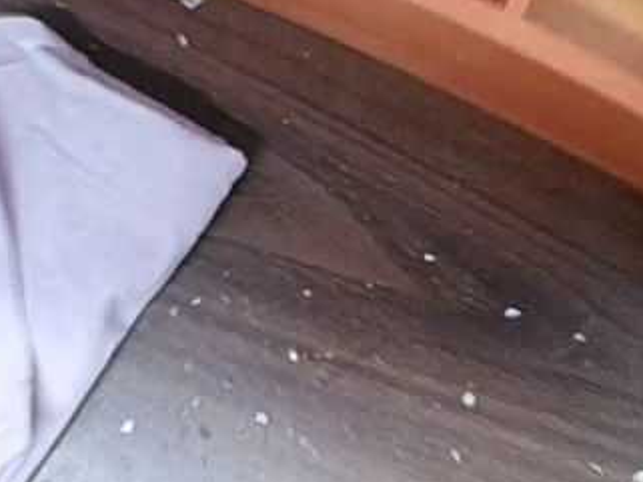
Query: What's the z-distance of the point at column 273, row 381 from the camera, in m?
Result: Around 0.182m.
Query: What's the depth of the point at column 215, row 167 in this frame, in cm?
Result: Close to 17.2cm.
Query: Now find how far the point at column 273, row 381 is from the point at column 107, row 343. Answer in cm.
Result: Estimated: 4.7cm.
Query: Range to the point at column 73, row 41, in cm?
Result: Estimated at 18.4cm.
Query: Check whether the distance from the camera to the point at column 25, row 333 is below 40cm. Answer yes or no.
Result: Yes.
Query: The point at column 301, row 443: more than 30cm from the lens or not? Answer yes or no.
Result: No.
